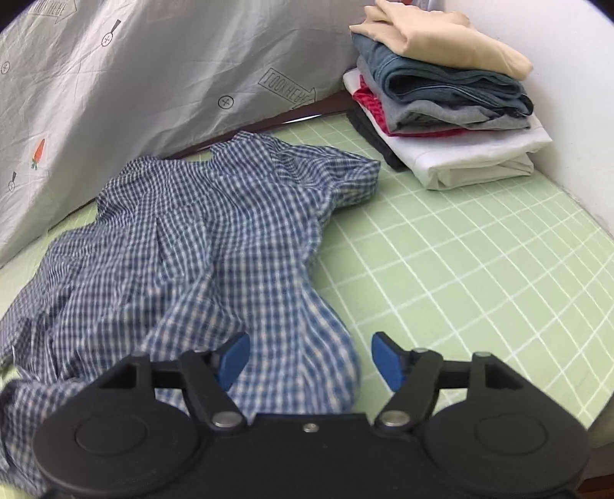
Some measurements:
In camera coordinates, point (386, 162) has a depth of 16 inches.
The distance between the lens and point (256, 258) is 12 inches.
Comparing point (536, 308) with the shirt at (199, 246), the nearer to the camera is point (536, 308).
From the viewpoint of this photo, point (279, 218) is 13 inches away.
From the viewpoint of this photo, point (437, 116) is 12 inches away.
The distance separating point (536, 308) and the shirt at (199, 246) is roughly 15 inches.
The range from the camera to point (313, 276) is 11 inches.
